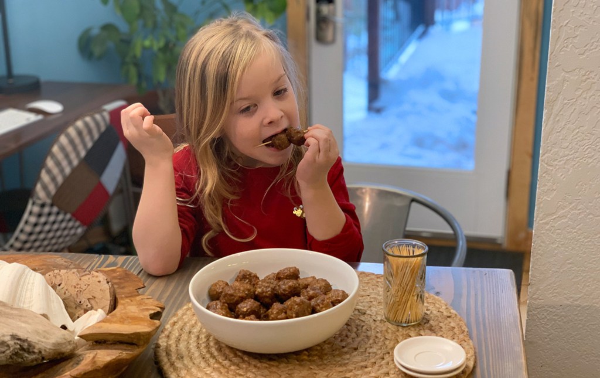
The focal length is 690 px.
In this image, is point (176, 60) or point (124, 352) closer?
point (124, 352)

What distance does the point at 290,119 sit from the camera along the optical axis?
1.35 metres

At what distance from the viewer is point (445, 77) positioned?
9.87 feet

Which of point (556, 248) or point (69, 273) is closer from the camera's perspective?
point (69, 273)

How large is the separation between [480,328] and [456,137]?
2.15m

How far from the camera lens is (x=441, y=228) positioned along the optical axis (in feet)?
10.6

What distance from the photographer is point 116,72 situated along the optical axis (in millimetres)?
3334

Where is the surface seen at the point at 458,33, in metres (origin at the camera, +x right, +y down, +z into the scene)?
(0.67, -0.66, 2.92)

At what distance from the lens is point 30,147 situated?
127 inches

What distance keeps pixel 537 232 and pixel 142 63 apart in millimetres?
2429

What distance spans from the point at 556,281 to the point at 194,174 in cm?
75

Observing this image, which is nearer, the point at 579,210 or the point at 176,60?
the point at 579,210

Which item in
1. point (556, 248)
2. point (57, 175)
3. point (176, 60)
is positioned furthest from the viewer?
point (176, 60)

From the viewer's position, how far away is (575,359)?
1.33m

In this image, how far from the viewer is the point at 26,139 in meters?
2.34

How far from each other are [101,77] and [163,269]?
7.55 feet

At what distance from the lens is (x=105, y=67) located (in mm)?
3314

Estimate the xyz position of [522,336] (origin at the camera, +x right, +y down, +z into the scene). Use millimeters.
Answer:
(325, 215, 1007)

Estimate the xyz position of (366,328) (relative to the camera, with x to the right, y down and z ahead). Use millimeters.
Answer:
(100, 209, 1034)

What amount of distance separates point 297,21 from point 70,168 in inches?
51.9

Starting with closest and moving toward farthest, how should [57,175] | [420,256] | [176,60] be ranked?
[420,256]
[57,175]
[176,60]

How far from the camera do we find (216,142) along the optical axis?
149cm

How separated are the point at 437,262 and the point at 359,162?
0.60 m
